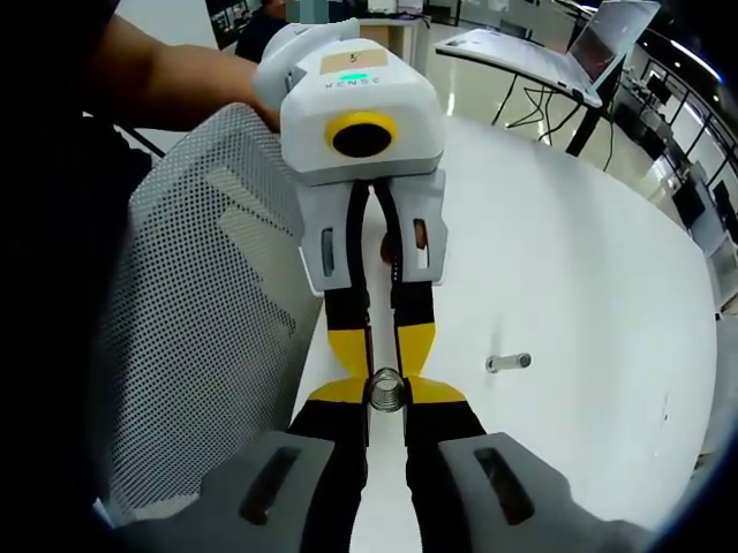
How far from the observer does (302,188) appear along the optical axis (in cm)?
12.5

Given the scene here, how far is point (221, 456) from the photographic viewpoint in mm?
133

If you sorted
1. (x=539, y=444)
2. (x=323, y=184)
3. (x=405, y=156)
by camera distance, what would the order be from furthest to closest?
(x=539, y=444) > (x=323, y=184) > (x=405, y=156)

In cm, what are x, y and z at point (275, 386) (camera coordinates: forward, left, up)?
(21.1, 10.3, -11.3)

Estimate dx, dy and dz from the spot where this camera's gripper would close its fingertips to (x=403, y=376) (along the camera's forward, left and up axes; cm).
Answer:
(0.2, -1.0, 0.5)

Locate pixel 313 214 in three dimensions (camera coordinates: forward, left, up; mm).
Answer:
(127, 35, 32)

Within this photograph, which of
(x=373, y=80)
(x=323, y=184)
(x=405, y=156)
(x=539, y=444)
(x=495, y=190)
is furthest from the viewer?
(x=495, y=190)

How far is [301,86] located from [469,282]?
8.55 inches

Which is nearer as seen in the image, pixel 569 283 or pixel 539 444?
pixel 539 444

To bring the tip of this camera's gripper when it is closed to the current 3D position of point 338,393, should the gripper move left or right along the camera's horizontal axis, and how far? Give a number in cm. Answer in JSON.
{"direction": "left", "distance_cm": 2.0}

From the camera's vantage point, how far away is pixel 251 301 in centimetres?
18.9

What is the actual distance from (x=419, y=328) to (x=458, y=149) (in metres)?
0.305

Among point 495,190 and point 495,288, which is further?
point 495,190

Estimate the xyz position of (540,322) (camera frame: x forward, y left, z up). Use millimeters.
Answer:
(209, -167, -49)

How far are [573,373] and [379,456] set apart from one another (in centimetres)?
21.3

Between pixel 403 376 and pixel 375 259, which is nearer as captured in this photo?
pixel 403 376

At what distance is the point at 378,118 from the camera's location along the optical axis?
0.069 metres

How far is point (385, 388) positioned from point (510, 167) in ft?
1.137

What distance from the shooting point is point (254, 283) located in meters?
0.190

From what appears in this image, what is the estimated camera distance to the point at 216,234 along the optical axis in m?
0.148

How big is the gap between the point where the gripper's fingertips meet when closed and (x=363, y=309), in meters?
0.045

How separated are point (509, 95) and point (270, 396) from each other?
2.996ft

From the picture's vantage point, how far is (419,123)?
75 mm

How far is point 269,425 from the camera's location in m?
0.194

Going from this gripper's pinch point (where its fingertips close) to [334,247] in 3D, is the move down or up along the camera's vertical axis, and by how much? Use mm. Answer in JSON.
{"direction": "up", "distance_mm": 76}

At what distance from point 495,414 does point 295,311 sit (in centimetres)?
22.0

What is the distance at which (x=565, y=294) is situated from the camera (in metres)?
0.219
